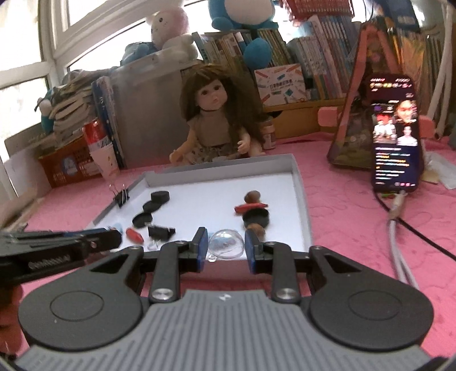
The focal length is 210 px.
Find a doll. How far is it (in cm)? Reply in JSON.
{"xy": [222, 112], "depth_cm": 44.1}
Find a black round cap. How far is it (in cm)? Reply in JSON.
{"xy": [141, 219], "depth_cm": 31.4}
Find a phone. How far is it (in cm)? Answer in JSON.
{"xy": [398, 165], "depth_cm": 22.6}
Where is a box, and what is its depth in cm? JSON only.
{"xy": [281, 85], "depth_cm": 46.9}
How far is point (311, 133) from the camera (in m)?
0.48
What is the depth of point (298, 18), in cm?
42.4
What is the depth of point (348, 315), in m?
0.04
